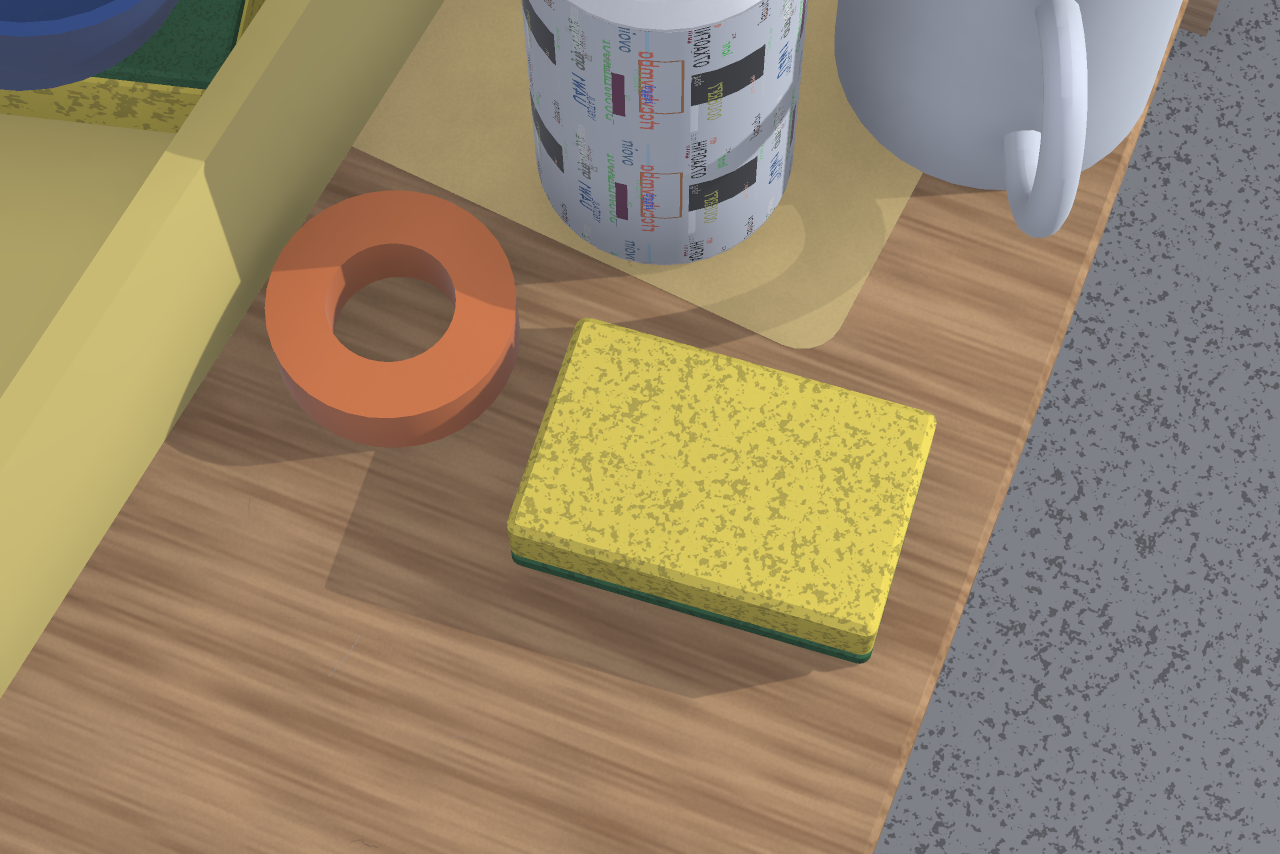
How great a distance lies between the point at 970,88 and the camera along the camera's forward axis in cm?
62.9

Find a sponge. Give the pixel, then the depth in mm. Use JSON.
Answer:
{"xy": [721, 489], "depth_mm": 616}

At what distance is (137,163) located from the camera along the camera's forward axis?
2.213ft

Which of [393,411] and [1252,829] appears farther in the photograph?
[1252,829]

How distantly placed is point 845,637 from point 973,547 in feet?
0.15

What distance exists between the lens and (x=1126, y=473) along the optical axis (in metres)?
1.52

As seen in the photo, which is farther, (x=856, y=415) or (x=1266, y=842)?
(x=1266, y=842)

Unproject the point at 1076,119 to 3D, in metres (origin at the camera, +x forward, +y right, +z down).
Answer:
(0.583, 0.097, -0.068)

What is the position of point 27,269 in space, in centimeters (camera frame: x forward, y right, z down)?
(66.3, -15.5, -4.0)

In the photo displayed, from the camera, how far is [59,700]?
2.045 feet

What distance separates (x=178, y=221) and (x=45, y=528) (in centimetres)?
7.7

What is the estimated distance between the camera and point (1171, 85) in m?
1.62

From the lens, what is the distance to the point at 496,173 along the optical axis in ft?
2.22

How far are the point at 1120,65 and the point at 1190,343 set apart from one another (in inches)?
37.54

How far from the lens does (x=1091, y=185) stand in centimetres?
67.3

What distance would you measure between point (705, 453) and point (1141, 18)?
143 millimetres

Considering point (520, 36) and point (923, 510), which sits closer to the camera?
point (923, 510)

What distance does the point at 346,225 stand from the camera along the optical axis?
0.65 m
